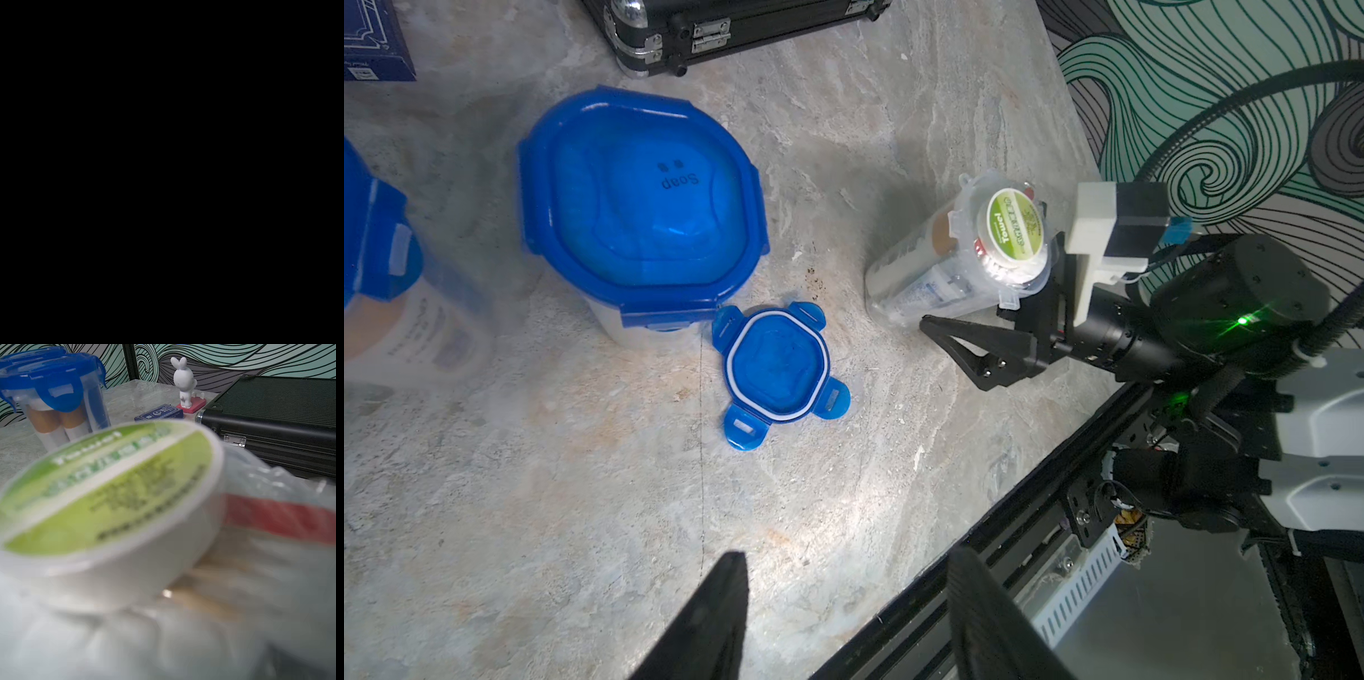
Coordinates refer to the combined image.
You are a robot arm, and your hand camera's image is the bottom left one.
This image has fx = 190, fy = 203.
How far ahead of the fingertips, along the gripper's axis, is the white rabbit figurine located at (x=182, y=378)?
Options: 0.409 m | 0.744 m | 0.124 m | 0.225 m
0.409 m
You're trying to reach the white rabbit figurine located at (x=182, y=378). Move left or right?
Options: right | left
right
